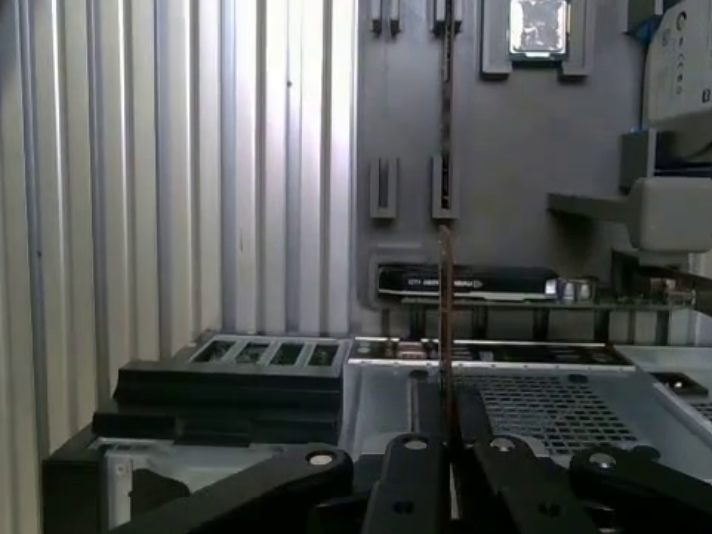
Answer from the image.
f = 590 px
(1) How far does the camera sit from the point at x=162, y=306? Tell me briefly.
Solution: Its depth is about 37.5 cm.
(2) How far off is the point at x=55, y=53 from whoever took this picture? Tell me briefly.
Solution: Close to 35.6 cm.
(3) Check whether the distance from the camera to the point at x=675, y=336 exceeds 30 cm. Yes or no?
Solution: yes
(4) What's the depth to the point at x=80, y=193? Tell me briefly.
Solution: About 36.7 cm.
